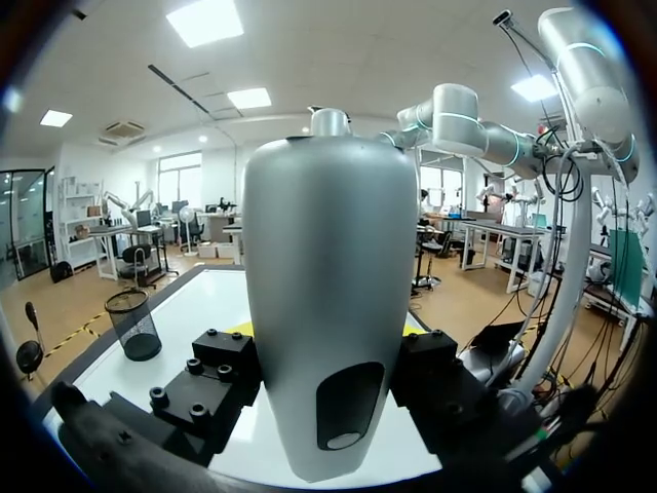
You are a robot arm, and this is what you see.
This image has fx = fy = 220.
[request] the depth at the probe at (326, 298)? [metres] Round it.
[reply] 0.06 m
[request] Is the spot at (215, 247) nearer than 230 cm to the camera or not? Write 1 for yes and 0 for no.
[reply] 0
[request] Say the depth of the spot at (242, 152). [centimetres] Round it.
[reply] 483 cm
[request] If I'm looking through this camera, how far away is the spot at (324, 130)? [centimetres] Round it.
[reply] 49 cm
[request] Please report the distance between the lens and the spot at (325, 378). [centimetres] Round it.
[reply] 6 cm
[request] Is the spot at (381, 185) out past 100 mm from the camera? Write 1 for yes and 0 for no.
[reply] 0
